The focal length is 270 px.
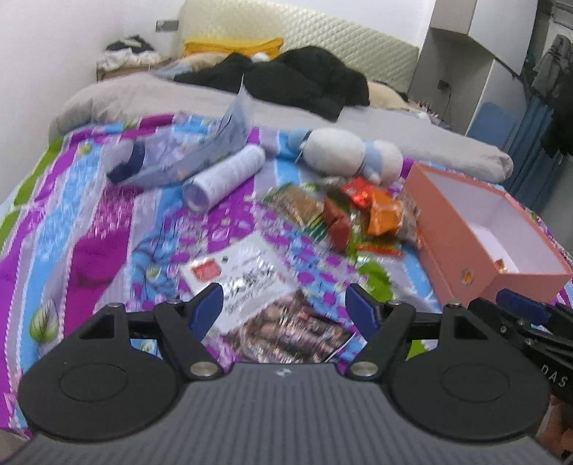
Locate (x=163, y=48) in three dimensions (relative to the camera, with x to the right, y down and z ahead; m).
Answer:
(-0.905, -1.348, 1.511)

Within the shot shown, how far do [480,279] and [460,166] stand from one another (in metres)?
0.706

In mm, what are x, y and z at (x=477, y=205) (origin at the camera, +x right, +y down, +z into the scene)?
(482, -66, 561)

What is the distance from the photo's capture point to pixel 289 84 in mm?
758

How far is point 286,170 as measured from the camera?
22.49 inches

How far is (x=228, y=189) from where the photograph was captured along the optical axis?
44.4 centimetres

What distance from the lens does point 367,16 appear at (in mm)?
1513

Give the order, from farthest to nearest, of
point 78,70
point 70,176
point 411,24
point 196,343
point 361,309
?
point 411,24
point 78,70
point 70,176
point 361,309
point 196,343

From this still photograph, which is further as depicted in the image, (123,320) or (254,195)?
(254,195)

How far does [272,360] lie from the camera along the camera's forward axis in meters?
0.253

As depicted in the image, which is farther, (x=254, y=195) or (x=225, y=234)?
(x=254, y=195)

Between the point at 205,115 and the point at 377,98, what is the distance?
949 millimetres

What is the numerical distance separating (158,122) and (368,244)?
1.697 ft

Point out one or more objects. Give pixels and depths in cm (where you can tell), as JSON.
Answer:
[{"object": "patterned bedspread", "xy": [86, 229]}, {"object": "plush toy", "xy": [346, 153], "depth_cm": 52.7}, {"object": "flat clear-and-white snack pack", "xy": [263, 291]}, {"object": "crumpled clear bag", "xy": [183, 153]}, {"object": "white cylinder", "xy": [226, 176], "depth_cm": 43.6}, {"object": "pink open box", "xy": [463, 229], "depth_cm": 34.1}]

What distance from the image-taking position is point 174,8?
132.3 cm

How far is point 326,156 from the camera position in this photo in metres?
0.532

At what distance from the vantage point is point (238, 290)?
1.016 feet

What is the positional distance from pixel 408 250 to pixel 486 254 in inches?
6.59
